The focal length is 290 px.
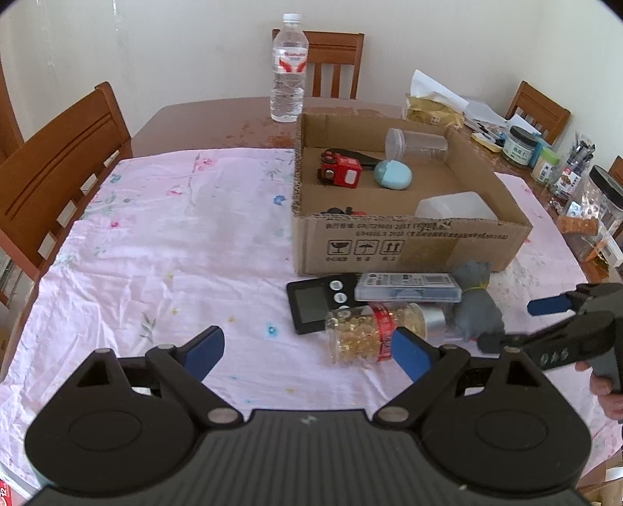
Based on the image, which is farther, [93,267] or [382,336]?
[93,267]

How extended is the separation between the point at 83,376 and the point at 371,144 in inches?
17.72

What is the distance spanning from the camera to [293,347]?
0.760ft

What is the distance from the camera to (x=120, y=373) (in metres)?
0.07

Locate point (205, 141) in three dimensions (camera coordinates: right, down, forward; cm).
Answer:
(-18.1, -21.2, 45.8)

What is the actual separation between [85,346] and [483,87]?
175.2 centimetres

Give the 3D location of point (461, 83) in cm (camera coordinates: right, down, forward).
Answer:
(77.4, -89.7, 110.9)

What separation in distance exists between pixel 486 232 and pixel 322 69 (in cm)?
114.4

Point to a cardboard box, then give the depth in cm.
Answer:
[409,249], 25.2 cm

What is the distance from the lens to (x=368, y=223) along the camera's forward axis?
0.23 meters

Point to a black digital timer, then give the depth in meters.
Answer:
(315, 301), 0.252 meters

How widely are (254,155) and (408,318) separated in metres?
0.33

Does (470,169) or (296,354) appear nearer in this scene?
(296,354)

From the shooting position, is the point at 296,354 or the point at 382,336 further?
the point at 296,354

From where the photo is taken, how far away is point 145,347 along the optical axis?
0.21 metres

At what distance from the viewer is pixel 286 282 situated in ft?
0.89

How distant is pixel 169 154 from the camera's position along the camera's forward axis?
0.41 meters

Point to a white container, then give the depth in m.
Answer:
(453, 205), 0.277 m

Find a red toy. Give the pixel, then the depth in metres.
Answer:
(339, 174), 0.334 metres

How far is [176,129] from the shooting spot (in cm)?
50.0

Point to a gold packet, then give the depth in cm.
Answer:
[432, 109], 50.7 cm

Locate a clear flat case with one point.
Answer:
[407, 287]

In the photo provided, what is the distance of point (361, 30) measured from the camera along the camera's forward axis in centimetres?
94.4
